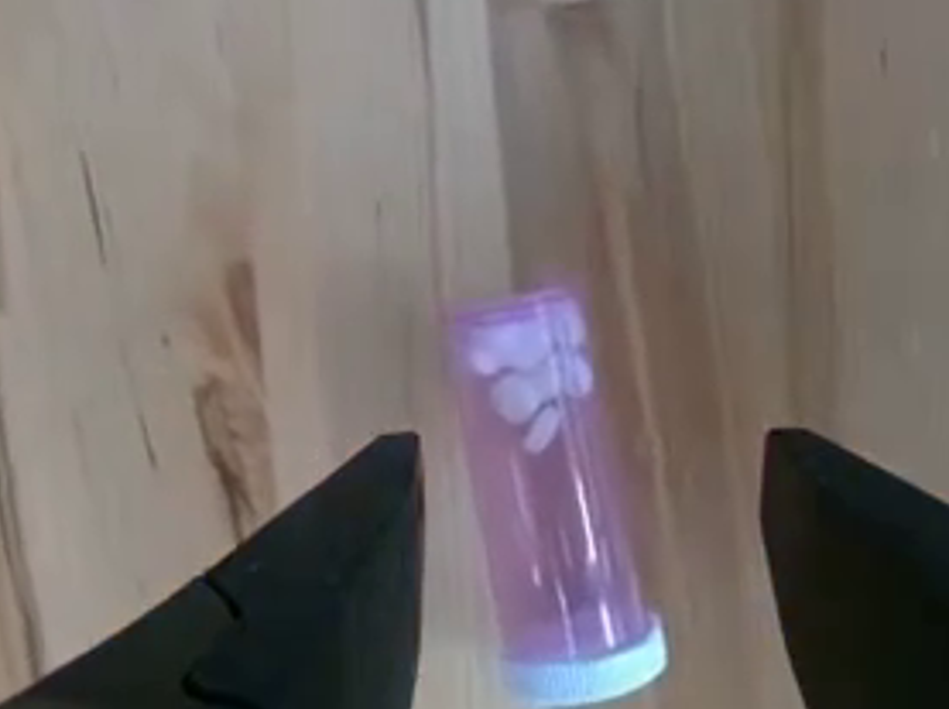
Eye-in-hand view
**Question:** Length of the pink medicine bottle located at (x=577, y=621)? A rough figure will do. Tell me briefly.
**Answer:** 7 centimeters end to end.

**Question:** Does the pink medicine bottle located at (x=577, y=621) fit in 6 centimeters of space side to side? (yes/no)
**Answer:** yes

**Question:** Checking: how far is the pink medicine bottle located at (x=577, y=621) from my camera right now? A rough figure will do. Tell me briefly.
**Answer:** About 18 centimeters.

